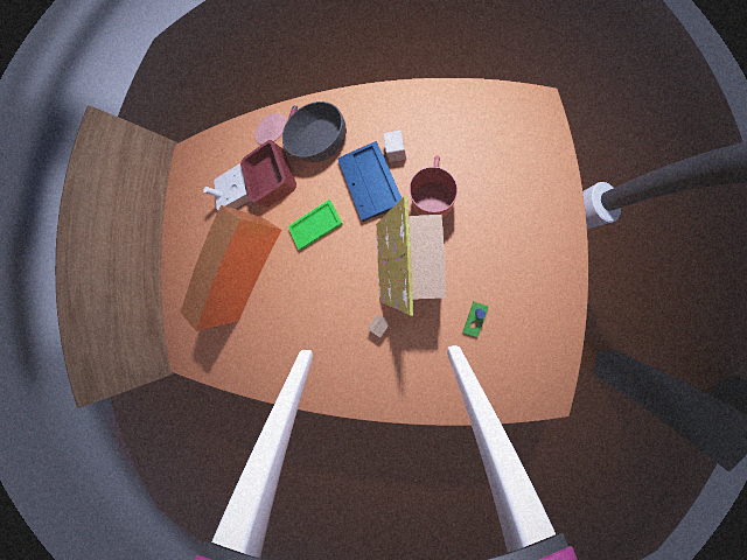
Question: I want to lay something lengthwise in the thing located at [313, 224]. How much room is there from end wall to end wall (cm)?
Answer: approx. 9.7 cm

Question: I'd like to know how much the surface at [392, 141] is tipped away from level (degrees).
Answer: approx. 0°

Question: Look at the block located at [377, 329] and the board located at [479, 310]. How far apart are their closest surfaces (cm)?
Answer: approx. 14.1 cm

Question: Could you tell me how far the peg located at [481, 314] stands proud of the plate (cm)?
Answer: approx. 2.5 cm

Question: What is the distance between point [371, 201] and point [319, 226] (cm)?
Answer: approx. 12.2 cm

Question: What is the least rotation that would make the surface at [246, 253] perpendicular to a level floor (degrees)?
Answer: approx. 0°

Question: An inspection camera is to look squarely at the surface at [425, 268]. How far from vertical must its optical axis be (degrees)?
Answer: approx. 0°

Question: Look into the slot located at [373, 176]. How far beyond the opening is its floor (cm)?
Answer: approx. 1.1 cm

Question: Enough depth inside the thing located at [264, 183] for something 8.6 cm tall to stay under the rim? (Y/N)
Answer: N

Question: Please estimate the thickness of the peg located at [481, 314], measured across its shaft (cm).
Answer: approx. 1.6 cm

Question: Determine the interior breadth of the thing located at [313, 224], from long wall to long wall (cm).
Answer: approx. 4.7 cm

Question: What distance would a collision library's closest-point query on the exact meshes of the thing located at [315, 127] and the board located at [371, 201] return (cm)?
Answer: approx. 1.2 cm

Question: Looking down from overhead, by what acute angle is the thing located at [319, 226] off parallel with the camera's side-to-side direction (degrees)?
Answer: approx. 28°

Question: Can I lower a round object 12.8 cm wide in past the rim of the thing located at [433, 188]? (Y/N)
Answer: N

